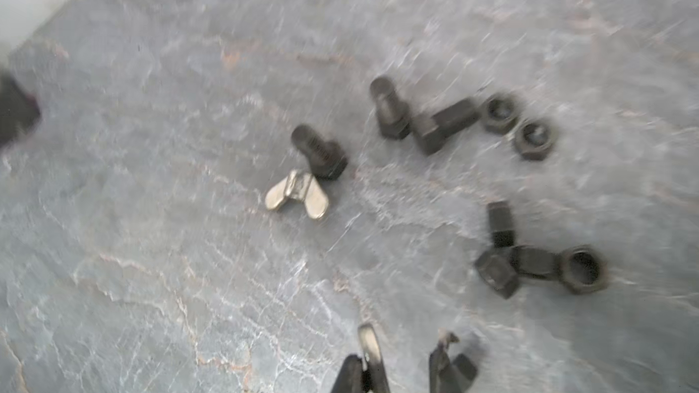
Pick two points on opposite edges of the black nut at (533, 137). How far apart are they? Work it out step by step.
True span: about 2.4 cm
Edges: (526, 159), (541, 119)
Span in pixels = sqrt((541 - 526)^2 + (159 - 119)^2) = 43 px
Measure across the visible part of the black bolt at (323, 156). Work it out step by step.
True span: about 4.1 cm
Edges: (304, 124), (337, 178)
Span in pixels = sqrt((337 - 304)^2 + (178 - 124)^2) = 63 px
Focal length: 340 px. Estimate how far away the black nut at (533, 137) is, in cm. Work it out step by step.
Depth = focal length * true span / span in pixels = 340 * 2.4 / 43 = 19.0 cm
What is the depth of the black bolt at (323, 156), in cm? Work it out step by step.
Depth = focal length * true span / span in pixels = 340 * 4.1 / 63 = 22.1 cm
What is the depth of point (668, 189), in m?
0.180
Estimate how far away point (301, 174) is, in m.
0.230
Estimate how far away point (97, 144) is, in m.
0.307
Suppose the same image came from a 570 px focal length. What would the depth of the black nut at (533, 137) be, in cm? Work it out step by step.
Depth = focal length * true span / span in pixels = 570 * 2.4 / 43 = 31.8 cm
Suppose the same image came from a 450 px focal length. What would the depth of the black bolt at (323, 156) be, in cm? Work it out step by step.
Depth = focal length * true span / span in pixels = 450 * 4.1 / 63 = 29.3 cm
